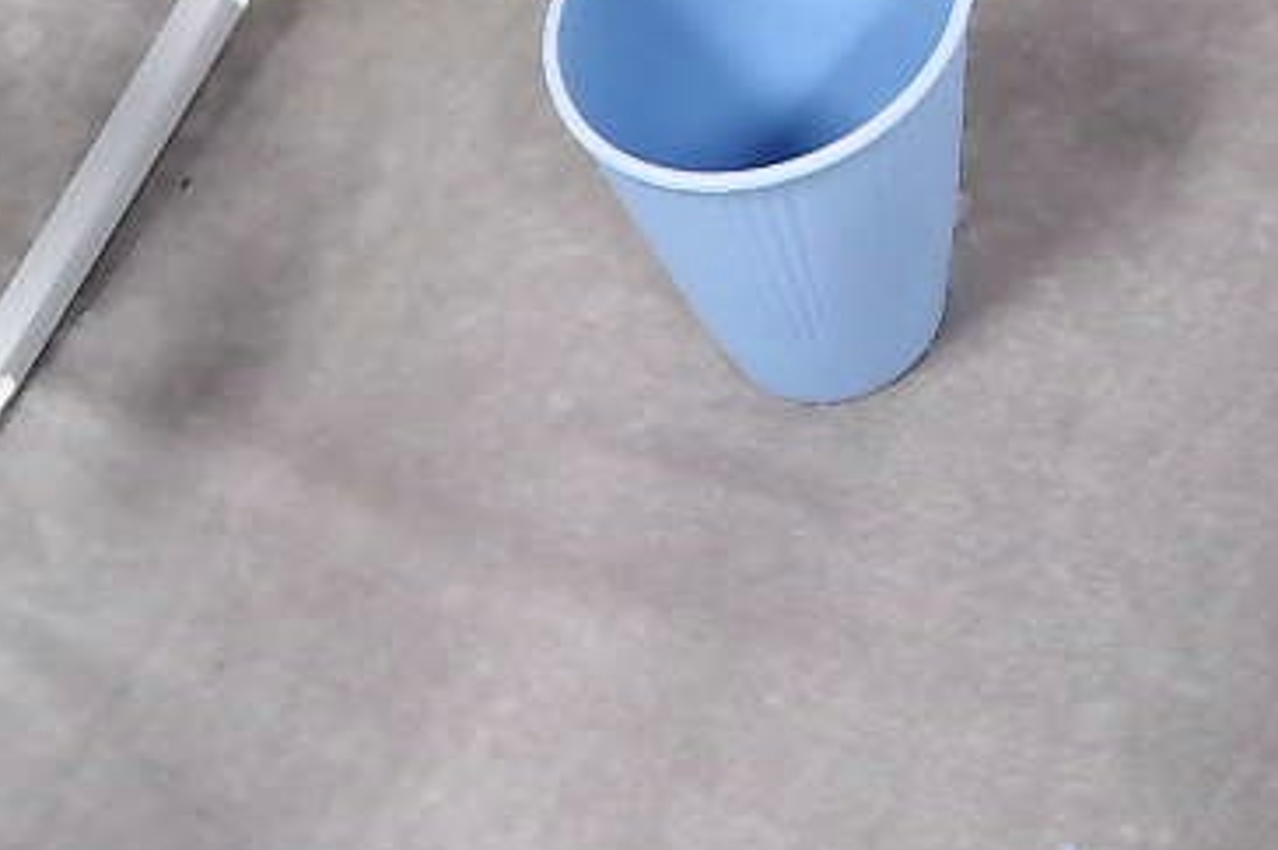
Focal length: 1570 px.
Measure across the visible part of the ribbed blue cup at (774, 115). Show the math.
Actual size ≈ 7.8 cm
Opposite edges: (556, 101), (961, 128)
Size in pixels = √((961 - 556)² + (128 - 101)²) = 406 px
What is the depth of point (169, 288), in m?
0.472
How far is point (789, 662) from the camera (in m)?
0.370
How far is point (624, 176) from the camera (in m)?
0.299
